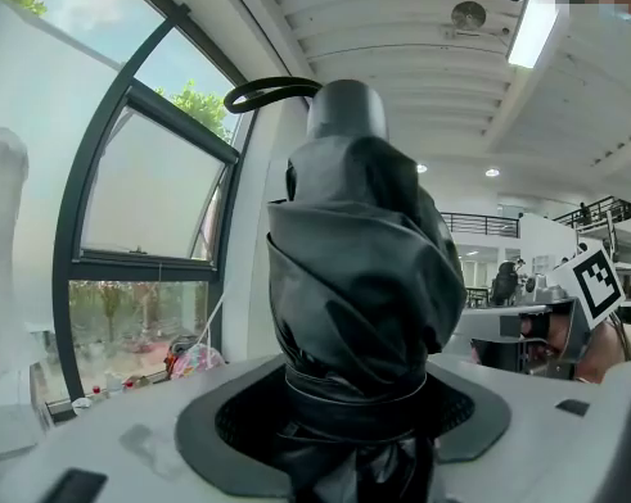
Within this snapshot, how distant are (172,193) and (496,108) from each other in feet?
9.424

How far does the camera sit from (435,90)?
1312 mm

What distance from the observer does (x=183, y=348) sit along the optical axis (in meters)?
0.932

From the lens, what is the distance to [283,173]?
1.212m

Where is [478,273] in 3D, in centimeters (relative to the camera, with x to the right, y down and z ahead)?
(606.7, 80.6, 575.1)

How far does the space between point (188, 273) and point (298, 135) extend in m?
1.408

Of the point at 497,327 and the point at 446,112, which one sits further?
the point at 446,112

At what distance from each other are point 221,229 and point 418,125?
231.6 cm

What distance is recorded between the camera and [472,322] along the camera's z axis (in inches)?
5.30

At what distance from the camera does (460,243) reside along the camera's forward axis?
613.5 centimetres

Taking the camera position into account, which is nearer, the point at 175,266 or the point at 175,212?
the point at 175,266

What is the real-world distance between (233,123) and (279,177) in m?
0.682

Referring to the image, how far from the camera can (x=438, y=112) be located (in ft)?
5.121

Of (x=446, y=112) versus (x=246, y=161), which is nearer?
(x=246, y=161)

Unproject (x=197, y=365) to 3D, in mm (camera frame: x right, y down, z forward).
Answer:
(-636, 584, 865)

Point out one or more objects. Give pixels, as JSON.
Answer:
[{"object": "umbrella", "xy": [365, 277]}]

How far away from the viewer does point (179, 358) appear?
2.884 feet

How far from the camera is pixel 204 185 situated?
1274mm
